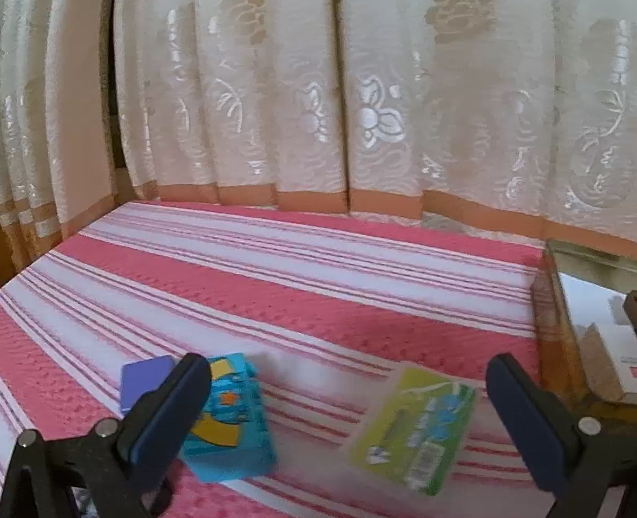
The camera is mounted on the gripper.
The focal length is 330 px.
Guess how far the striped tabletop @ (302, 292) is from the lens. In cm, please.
about 28.1 centimeters

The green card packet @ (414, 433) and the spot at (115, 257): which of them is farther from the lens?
the spot at (115, 257)

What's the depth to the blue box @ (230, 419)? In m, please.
about 0.140 meters

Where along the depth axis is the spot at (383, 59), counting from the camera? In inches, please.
about 11.3 inches

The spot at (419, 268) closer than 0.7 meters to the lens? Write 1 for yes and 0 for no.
1

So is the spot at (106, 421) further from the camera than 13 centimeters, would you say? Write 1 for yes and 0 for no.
0

